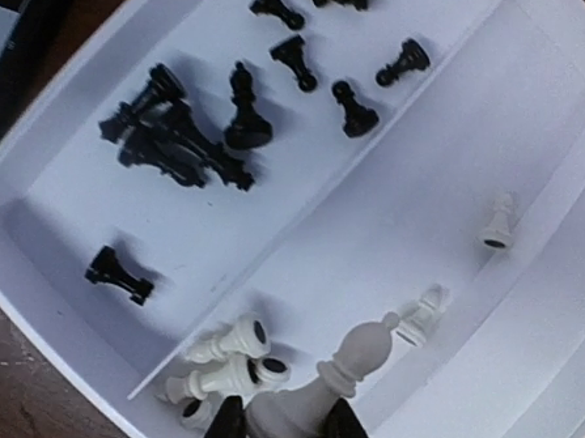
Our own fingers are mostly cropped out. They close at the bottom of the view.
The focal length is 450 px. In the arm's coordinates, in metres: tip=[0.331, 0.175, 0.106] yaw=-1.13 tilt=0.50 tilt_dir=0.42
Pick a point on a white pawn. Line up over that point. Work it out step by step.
White pawn: pixel (248, 337)
Where the gripper would land: (285, 418)
Gap right in the image ≈ -0.014 m
Gap up in the image ≈ -0.002 m
Image right, in the arm's axes = (cos(yaw), sin(yaw)) = (cos(-1.13), sin(-1.13)) = (0.427, -0.904)
Image up, in the arm's axes = (-sin(yaw), cos(yaw)) = (0.904, 0.427)
Move = gap right * image right + gap up * image up = -0.014 * (0.427, -0.904) + (-0.002) * (0.904, 0.427) = (-0.008, 0.012) m
New position = tip + move = (0.331, 0.175) + (-0.008, 0.012) = (0.323, 0.187) m
Distance to move = sqrt((-0.008)^2 + 0.012^2) = 0.014 m
Lined up to begin with (within 0.02 m)? 0.014 < 0.02, so yes
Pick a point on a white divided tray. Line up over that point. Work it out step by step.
White divided tray: pixel (535, 105)
Where the gripper would land: (285, 418)
Gap right in the image ≈ 0.127 m
Gap up in the image ≈ 0.097 m
Image right, in the arm's axes = (cos(yaw), sin(yaw)) = (cos(-1.13), sin(-1.13)) = (0.427, -0.904)
Image up, in the arm's axes = (-sin(yaw), cos(yaw)) = (0.904, 0.427)
Move = gap right * image right + gap up * image up = 0.127 * (0.427, -0.904) + 0.097 * (0.904, 0.427) = (0.142, -0.073) m
New position = tip + move = (0.331, 0.175) + (0.142, -0.073) = (0.473, 0.102) m
Distance to move = sqrt(0.142^2 + (-0.073)^2) = 0.160 m
Lined up to begin with (within 0.02 m)? 0.160 >= 0.02, so no
